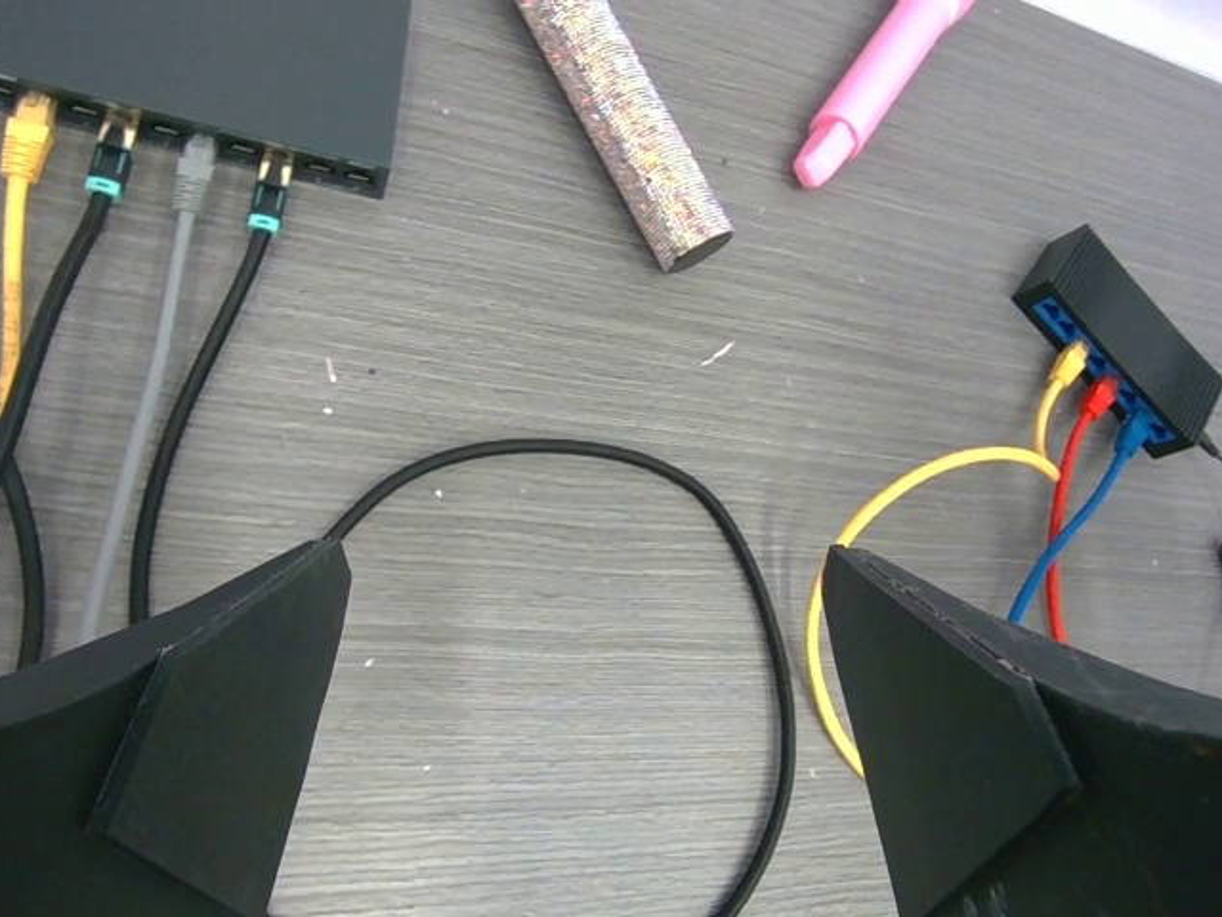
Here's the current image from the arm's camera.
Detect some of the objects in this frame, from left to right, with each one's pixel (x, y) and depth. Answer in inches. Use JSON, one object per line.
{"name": "black cable", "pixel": [155, 490], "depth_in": 11.8}
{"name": "glittery cylinder", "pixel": [615, 100], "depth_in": 15.3}
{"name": "pink plastic tube", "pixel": [860, 102], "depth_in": 18.1}
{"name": "yellow ethernet cable", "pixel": [1070, 363], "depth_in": 19.2}
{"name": "red ethernet cable", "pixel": [1100, 398], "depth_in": 19.3}
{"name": "blue ethernet cable", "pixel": [1133, 434], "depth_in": 19.5}

